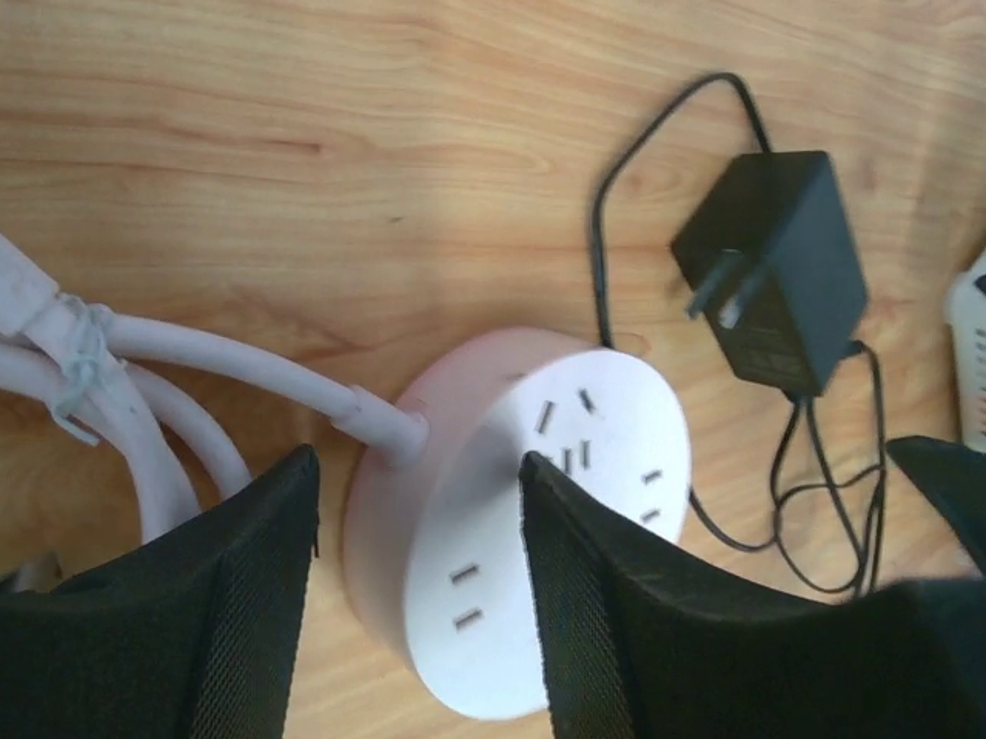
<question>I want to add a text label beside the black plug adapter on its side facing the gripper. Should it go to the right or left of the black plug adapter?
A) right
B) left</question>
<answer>B</answer>
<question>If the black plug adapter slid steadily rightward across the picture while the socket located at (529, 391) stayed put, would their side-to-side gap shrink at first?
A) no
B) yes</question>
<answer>A</answer>
